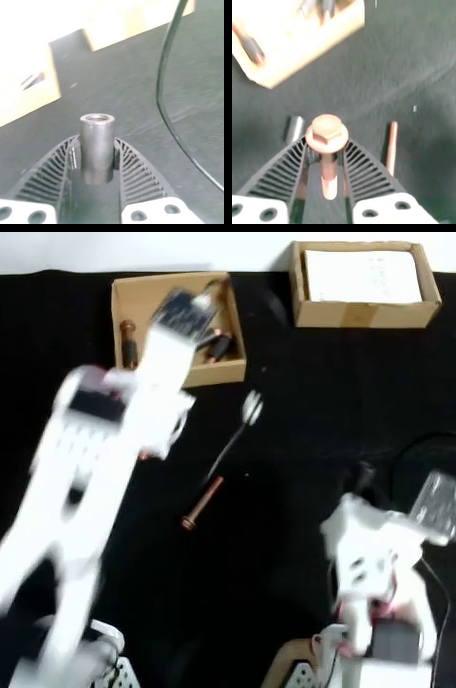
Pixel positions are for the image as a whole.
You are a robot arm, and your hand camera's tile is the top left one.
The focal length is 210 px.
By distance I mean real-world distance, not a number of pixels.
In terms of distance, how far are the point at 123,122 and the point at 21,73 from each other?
256 mm

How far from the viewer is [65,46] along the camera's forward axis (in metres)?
0.457

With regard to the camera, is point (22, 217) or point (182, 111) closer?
point (22, 217)

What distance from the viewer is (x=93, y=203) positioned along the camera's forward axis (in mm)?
237

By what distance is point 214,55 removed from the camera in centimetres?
31.0

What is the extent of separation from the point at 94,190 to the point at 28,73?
11.04 inches

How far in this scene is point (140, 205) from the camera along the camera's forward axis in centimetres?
7.7

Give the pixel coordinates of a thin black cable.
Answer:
(158, 93)

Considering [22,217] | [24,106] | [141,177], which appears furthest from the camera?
[24,106]

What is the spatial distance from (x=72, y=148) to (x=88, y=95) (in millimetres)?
237

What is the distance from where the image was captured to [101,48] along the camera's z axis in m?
0.401

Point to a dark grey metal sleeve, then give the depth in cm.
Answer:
(97, 149), 11.1 cm

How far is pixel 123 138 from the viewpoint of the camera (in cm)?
27.5

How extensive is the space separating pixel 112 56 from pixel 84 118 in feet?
0.950

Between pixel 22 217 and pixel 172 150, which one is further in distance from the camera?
pixel 172 150

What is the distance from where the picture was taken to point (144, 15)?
1.197ft

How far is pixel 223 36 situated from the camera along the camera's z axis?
12.83 inches

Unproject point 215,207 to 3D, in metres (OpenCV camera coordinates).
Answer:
(0.095, 0.088, 0.203)

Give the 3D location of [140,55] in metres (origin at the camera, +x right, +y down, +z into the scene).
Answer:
(0.048, -0.096, 0.361)
